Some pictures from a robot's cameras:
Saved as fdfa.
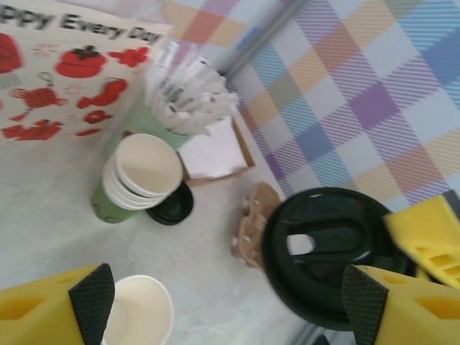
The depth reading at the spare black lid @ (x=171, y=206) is fifty-one centimetres.
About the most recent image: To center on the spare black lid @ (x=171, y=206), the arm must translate left.
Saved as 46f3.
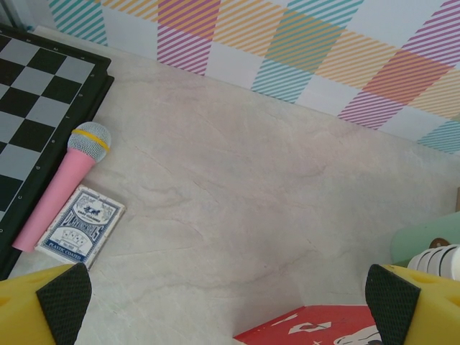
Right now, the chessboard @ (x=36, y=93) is forty-one centimetres from the gripper tips.
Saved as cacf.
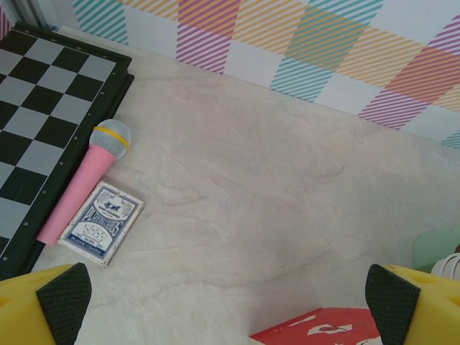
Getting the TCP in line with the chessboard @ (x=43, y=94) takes twenty-five centimetres to the left and zero centimetres up.
